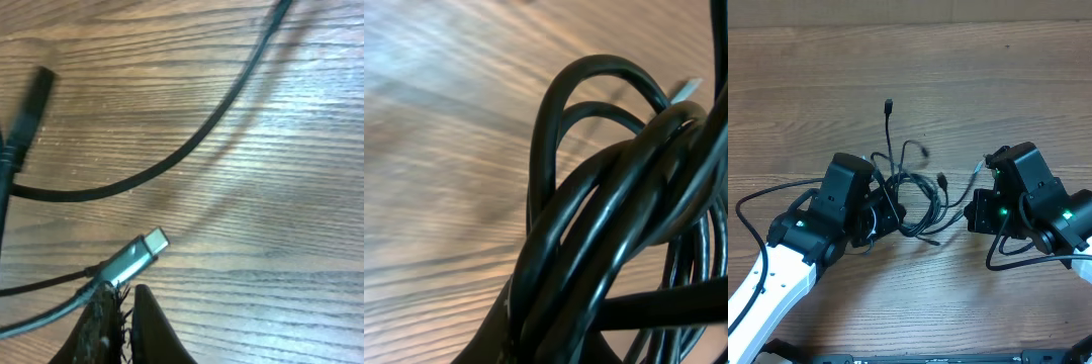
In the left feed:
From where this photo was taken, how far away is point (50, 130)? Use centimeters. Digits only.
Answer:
26.8
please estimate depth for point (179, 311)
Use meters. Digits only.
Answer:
0.250
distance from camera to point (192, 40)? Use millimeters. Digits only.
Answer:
222
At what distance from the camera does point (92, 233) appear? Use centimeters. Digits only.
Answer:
26.7
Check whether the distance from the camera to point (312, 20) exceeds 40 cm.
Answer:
No.
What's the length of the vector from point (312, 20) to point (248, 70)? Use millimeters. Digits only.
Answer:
42
